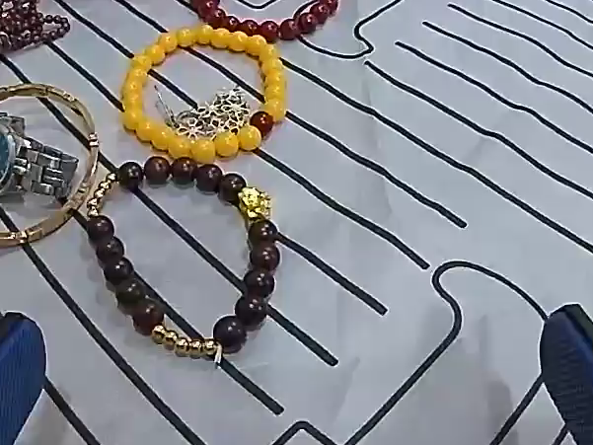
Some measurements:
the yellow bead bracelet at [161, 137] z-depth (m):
0.188
